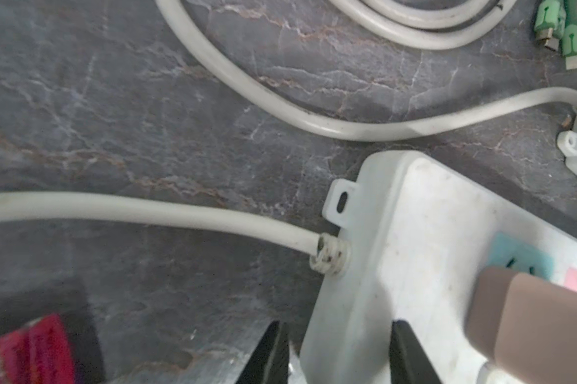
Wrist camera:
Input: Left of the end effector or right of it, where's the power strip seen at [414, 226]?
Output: right
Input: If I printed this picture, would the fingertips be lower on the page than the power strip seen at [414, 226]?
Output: yes
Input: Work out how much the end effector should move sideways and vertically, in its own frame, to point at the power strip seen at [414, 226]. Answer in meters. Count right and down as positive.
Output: 0.025, -0.024
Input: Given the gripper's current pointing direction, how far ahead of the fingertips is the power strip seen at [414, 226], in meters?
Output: 0.019
